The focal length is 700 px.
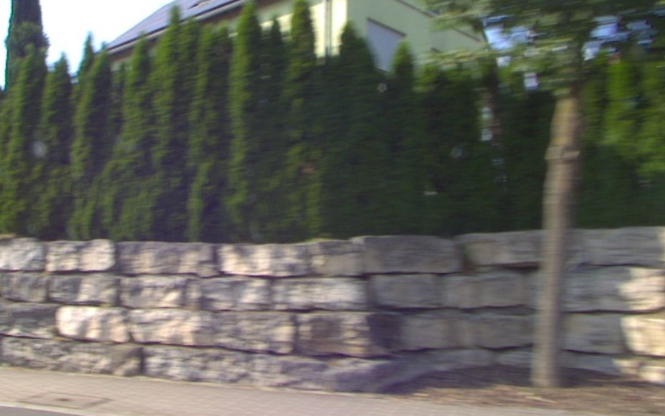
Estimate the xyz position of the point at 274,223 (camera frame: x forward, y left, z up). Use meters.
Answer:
(9.19, 0.77, -0.20)

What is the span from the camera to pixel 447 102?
1024 centimetres

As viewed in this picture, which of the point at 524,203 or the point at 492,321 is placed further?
the point at 524,203

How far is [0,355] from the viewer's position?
9.18 metres

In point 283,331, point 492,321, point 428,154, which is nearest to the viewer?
point 283,331

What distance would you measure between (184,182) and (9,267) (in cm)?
302

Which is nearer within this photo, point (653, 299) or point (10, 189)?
point (653, 299)

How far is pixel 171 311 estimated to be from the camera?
28.6ft

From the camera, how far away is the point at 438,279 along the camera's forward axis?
366 inches

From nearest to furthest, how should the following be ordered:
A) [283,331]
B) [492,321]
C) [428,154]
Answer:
1. [283,331]
2. [492,321]
3. [428,154]

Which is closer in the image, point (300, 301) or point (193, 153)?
point (300, 301)

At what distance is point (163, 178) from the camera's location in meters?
9.63

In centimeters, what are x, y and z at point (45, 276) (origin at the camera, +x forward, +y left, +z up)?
(958, 416, -94)

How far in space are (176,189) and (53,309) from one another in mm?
2371

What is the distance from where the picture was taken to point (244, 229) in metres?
9.29

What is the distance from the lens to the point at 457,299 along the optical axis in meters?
9.17

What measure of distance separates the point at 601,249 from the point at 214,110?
520cm

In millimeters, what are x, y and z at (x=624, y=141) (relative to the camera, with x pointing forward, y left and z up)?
(9742, -3575, 781)

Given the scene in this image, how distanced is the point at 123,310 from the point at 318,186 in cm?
301

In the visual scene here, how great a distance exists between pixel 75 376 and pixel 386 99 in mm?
5439

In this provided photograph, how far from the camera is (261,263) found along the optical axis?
8767 millimetres

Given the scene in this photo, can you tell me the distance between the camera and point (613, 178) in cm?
970

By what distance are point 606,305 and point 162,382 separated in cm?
535
